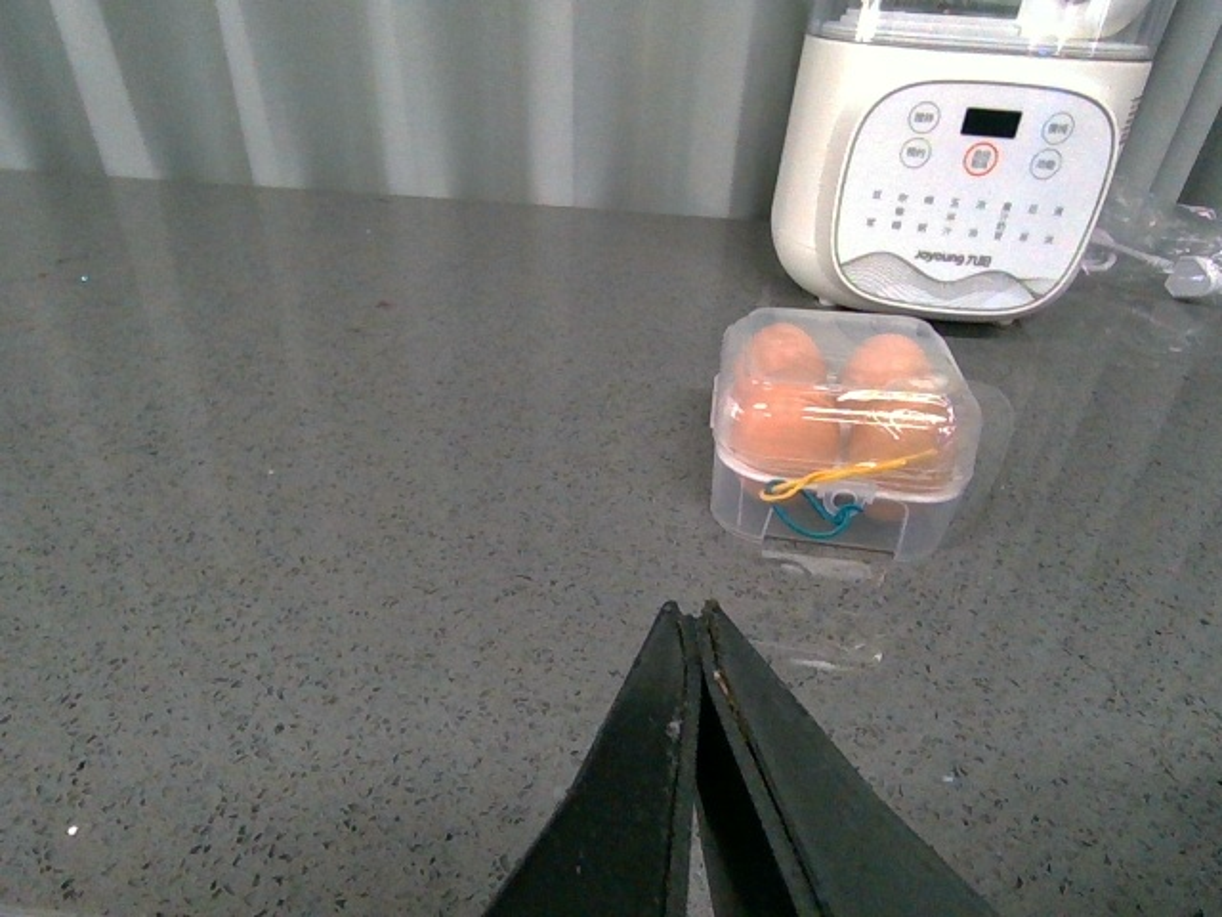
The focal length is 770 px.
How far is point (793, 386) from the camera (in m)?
0.29
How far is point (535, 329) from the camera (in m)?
0.48
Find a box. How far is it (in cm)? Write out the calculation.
Position in the image: (846, 415)
Opposite edges: (711, 416), (976, 446)
Span in the image = sqrt((976 - 711)^2 + (446 - 416)^2) = 267 px
True span ≈ 10.0 cm
Depth = focal length * true span / span in the image = 770 * 10.0 / 267 = 28.8 cm
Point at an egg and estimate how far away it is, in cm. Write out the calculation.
Position in the image: (888, 362)
Opposite edges: (850, 361), (928, 361)
Span in the image = 928 - 850 = 78 px
True span ≈ 3.1 cm
Depth = focal length * true span / span in the image = 770 * 3.1 / 78 = 30.6 cm
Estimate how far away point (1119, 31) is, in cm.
44.2
